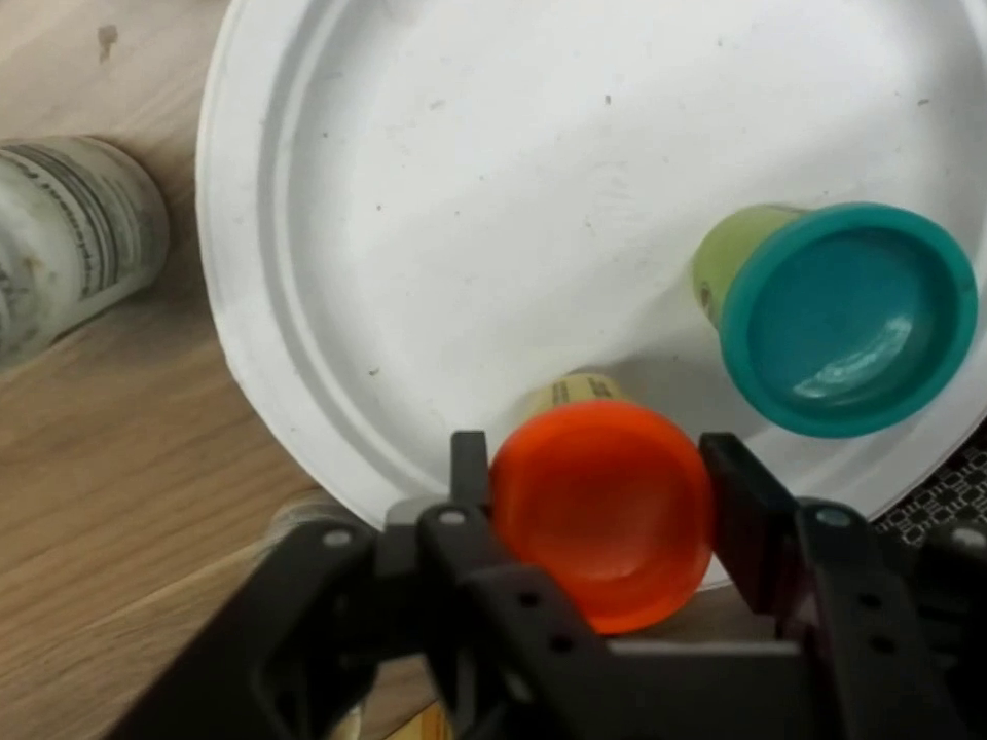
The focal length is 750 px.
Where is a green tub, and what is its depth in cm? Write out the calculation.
Pixel: (846, 319)
Edges: (833, 205), (837, 438)
Apparent size = √((837 − 833)² + (438 − 205)²) = 233 px
True size ≈ 5.0 cm
Depth = focal length × true size ÷ apparent size = 750 × 5.0 ÷ 233 = 16.1 cm
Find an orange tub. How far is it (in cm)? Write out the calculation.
Pixel: (605, 514)
Edges: (523, 423), (698, 586)
Apparent size = √((698 − 523)² + (586 − 423)²) = 239 px
True size ≈ 5.0 cm
Depth = focal length × true size ÷ apparent size = 750 × 5.0 ÷ 239 = 15.7 cm
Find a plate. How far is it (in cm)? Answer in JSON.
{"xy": [455, 217], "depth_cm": 20.6}
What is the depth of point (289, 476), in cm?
23.9
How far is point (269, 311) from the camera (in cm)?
19.8
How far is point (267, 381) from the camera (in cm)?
20.5
